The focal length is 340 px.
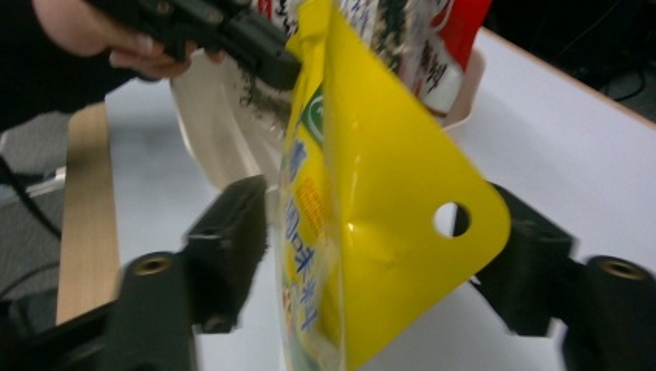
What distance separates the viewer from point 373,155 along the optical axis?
66mm

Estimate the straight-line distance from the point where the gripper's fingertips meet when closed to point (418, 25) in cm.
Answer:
16.3

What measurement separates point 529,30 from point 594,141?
1.298 meters

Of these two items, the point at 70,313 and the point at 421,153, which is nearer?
the point at 421,153

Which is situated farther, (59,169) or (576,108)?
(59,169)

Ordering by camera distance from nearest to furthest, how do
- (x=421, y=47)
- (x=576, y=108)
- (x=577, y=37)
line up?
(x=421, y=47) → (x=576, y=108) → (x=577, y=37)

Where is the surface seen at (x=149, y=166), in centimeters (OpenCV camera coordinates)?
(-17.6, -2.0, 33.2)

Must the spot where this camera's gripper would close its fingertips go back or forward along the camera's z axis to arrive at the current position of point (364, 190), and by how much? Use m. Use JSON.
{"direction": "back", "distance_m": 0.046}

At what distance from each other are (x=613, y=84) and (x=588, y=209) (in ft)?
5.077

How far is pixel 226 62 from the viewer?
11.61 inches

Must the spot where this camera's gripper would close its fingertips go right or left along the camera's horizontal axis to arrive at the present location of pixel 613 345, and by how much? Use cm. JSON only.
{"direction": "right", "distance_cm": 3.4}

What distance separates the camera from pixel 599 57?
1.269 m

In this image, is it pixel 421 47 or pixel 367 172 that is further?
pixel 421 47

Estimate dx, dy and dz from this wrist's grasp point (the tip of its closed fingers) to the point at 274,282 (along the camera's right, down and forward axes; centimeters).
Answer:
(-4.7, 6.2, 13.3)

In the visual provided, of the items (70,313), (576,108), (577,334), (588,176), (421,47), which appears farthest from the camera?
(576,108)

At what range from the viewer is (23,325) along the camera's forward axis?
0.932ft

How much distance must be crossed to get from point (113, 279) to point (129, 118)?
0.196 m

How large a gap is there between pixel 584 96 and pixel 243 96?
1.204 ft

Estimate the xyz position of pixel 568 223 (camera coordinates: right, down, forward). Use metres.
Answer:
(0.193, 0.030, 0.266)

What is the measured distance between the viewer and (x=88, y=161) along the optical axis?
363 millimetres

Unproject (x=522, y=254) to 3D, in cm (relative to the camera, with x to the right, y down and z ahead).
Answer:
(4.2, 1.5, 7.2)

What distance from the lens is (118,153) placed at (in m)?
0.347

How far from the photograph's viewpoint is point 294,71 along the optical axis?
16.8cm

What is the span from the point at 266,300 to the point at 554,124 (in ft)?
1.076

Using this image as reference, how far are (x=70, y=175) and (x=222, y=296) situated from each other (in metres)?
0.376

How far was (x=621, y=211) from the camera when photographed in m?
0.270

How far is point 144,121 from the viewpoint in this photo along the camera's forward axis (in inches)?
14.86
